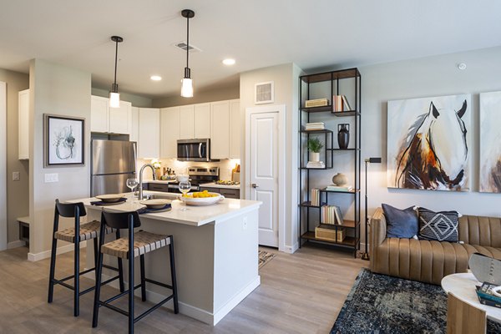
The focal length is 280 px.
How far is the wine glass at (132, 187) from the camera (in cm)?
293.6
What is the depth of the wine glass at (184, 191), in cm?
282.4
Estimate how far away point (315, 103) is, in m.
4.035
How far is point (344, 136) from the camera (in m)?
4.000
